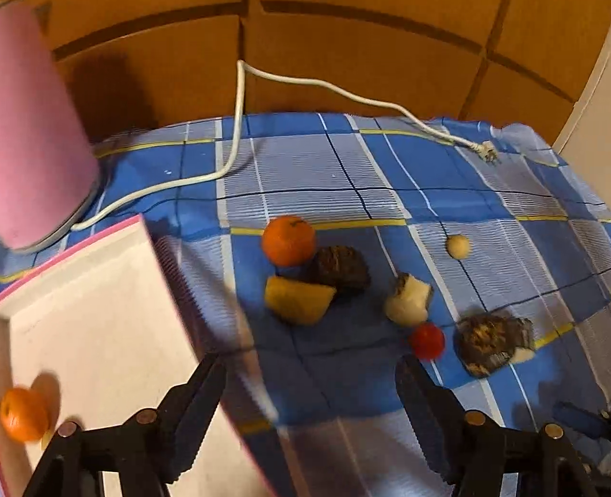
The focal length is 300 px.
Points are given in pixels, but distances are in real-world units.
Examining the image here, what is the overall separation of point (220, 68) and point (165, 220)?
0.754 feet

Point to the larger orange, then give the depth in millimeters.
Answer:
[288,240], 205 millimeters

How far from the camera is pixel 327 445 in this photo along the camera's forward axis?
0.129 meters

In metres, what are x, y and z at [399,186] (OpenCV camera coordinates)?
(0.103, -0.070, 0.309)

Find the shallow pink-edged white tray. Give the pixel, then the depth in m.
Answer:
(87, 308), 0.178 m

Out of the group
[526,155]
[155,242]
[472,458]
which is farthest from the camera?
[526,155]

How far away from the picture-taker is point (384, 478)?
11.7cm

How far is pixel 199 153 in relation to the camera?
0.997 ft

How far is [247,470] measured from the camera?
0.423 feet

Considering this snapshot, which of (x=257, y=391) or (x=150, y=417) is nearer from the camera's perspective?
(x=150, y=417)

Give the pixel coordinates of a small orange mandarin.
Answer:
[23,414]

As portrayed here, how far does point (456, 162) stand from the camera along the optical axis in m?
0.366

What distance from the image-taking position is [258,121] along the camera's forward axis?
1.159 feet

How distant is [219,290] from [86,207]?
0.181 meters

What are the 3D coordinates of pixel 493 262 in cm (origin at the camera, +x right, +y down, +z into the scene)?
(19.5, 1.0, 26.1)

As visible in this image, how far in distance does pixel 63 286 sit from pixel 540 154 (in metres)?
0.808

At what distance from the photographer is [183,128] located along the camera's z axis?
335 millimetres

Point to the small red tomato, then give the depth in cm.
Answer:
[427, 340], 17.9 cm

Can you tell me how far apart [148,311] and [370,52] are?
41.5cm

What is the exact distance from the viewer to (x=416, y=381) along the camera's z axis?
0.082m
